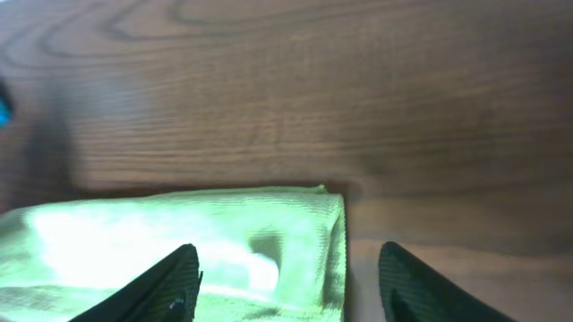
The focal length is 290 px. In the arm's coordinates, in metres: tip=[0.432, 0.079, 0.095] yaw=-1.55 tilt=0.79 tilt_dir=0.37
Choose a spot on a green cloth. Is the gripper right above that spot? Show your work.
Green cloth: pixel (265, 233)
Where the gripper would land: (330, 259)
Gap right in the picture ~ -0.039 m
Gap up in the picture ~ 0.015 m
Picture right, in the arm's axes = (cos(yaw), sin(yaw)) = (cos(-1.55), sin(-1.55)) = (0.021, -1.000)
Picture up, in the arm's axes = (-sin(yaw), cos(yaw)) = (1.000, 0.021)
Move = gap right * picture right + gap up * picture up = -0.039 * (0.021, -1.000) + 0.015 * (1.000, 0.021) = (0.014, 0.039) m
Goal = tip + move = (0.432, 0.079) + (0.014, 0.039) = (0.446, 0.118) m
Length of the move = sqrt(0.014**2 + 0.039**2) = 0.041 m
Lined up (within 0.02 m)? 0.041 >= 0.02, so no
